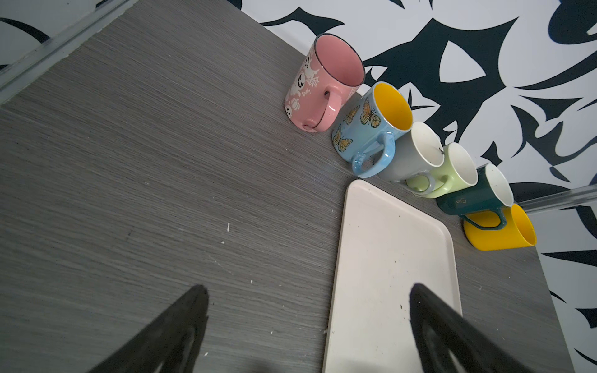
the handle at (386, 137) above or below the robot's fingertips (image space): above
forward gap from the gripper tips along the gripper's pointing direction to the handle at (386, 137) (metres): 0.23
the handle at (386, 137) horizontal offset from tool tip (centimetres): right by 12
